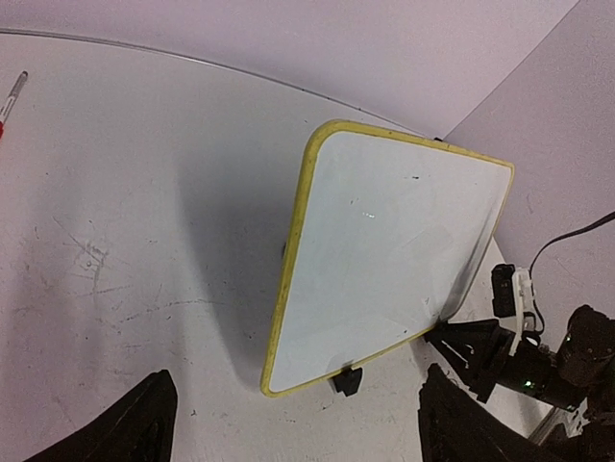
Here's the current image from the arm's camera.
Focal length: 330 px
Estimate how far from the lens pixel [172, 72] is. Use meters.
0.430 m
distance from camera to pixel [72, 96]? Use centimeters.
31.7 cm
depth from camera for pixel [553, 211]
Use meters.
0.570 m
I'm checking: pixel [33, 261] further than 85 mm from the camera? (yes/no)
Yes
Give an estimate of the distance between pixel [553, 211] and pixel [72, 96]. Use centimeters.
88.9 cm
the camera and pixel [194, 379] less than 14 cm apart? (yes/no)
No
